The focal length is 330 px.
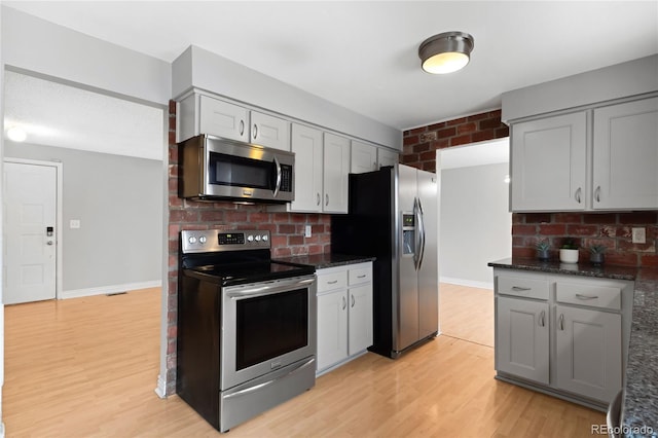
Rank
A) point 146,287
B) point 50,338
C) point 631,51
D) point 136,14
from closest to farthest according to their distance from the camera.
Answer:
point 136,14 < point 631,51 < point 50,338 < point 146,287

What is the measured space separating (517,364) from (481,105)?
2.24 m

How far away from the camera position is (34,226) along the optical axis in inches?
189

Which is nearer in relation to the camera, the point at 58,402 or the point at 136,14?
the point at 136,14

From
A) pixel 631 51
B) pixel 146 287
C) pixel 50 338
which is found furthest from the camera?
pixel 146 287

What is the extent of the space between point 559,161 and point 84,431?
3.69 m

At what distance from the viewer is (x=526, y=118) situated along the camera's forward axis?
2.73m

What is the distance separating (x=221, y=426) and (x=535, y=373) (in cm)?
216

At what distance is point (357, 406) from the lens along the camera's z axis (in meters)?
2.23

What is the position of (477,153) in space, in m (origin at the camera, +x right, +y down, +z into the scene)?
(2.32, -1.02, 5.20)

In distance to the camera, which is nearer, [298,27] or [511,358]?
[298,27]

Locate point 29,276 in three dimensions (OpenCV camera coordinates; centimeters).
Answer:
(-426, 81, 474)

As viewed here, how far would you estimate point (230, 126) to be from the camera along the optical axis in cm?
237

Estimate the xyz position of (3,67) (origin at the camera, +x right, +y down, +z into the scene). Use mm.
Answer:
(-1717, -800, 1759)

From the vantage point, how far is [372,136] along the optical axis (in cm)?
355

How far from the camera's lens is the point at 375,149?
365 cm

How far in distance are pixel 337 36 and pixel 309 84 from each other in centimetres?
74

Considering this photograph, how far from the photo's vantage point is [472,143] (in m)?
3.41

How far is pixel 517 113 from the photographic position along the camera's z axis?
9.02 ft

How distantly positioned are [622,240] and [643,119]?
874 millimetres

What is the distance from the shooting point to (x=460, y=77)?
8.42 ft

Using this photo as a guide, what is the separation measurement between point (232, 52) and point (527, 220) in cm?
278

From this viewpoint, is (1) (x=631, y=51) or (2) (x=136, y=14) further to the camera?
(1) (x=631, y=51)
